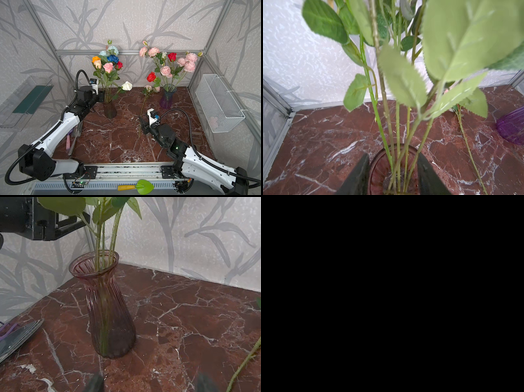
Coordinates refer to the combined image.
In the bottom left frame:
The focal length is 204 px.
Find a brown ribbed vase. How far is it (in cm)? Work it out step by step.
Pixel: (108, 315)
Endpoints: (90, 252), (122, 355)
Apparent span = √((122 - 90)² + (355 - 252)²) = 108 px
Physical span ≈ 22.6 cm
Distance from the camera = focal length × physical span / apparent span = 204 × 22.6 / 108 = 42.7 cm
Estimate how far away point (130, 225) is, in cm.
79.7
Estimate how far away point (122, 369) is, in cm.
43.9
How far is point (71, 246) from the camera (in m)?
0.876
